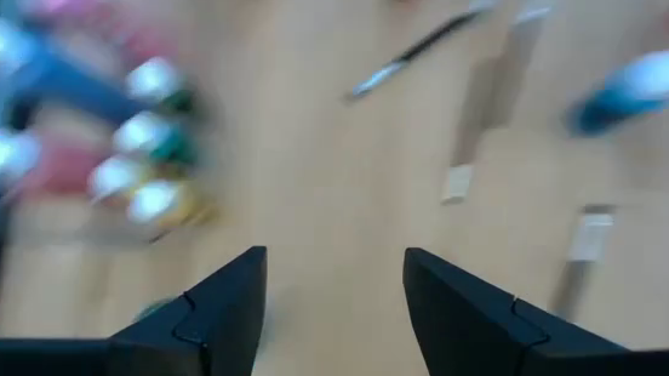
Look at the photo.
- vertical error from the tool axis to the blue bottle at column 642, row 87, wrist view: up by 35 mm
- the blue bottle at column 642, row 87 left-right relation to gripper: right
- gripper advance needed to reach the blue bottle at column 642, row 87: 164 mm
